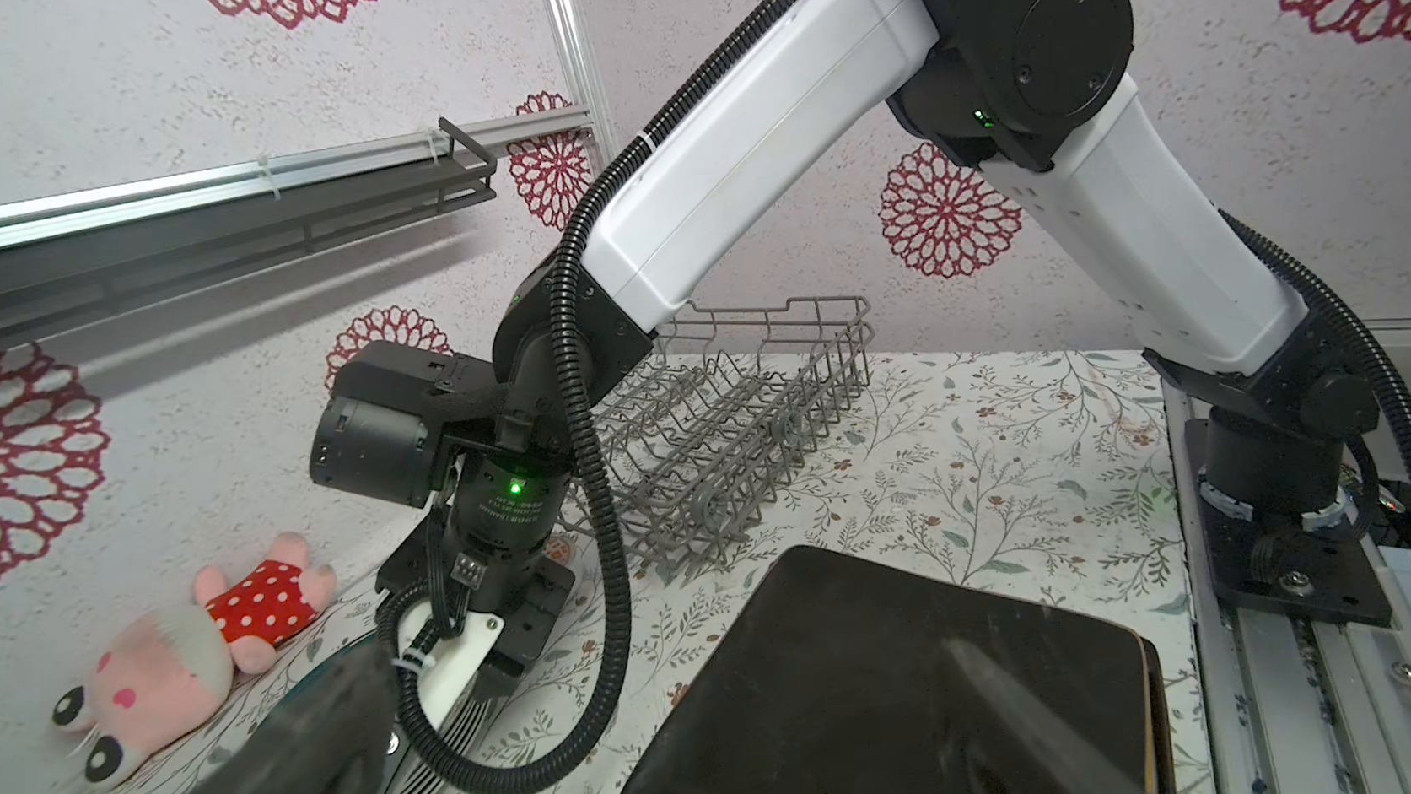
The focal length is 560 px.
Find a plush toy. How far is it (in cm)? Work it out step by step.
Location: (158, 685)
Edge pixels: (160, 610), (226, 696)
Size in pixels = sqrt((226 - 160)^2 + (696 - 610)^2) = 108 px
Actual size ≈ 9.4 cm
Distance = focal length * actual size / size in pixels = 560 * 9.4 / 108 = 48.7 cm
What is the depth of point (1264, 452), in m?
0.365
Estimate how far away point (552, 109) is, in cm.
92.1
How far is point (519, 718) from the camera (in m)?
0.416
